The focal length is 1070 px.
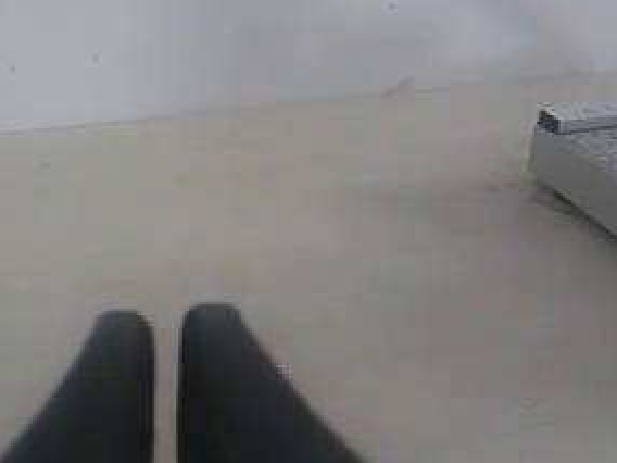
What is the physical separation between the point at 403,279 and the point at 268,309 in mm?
72

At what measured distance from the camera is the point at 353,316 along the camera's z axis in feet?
1.62

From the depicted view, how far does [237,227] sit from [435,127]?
7.43 inches

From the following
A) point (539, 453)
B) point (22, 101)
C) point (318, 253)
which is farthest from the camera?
point (22, 101)

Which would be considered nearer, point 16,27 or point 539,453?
point 539,453

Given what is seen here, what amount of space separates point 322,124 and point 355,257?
16.8 centimetres

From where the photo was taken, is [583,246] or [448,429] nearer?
[448,429]

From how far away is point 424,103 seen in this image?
2.402ft

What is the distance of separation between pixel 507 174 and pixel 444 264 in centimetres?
12.0

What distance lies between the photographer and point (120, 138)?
2.136ft

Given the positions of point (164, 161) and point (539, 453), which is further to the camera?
point (164, 161)

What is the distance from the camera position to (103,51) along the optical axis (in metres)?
0.65

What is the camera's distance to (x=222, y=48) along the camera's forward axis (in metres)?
0.68

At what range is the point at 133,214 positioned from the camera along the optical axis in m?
0.57

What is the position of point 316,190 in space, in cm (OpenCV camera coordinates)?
(0.4, -2.3, 60.5)

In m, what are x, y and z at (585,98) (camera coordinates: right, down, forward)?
(0.187, -0.092, 0.761)

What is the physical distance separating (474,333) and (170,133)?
0.845 ft

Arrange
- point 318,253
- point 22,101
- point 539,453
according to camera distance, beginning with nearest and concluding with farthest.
point 539,453 → point 318,253 → point 22,101

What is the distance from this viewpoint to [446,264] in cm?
54.2

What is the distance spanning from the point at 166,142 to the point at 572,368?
0.29m

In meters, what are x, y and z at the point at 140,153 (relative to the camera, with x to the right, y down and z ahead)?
(-0.101, -0.047, 0.635)

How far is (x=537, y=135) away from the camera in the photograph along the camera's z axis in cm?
61.2

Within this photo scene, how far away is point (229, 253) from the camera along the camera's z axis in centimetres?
53.7
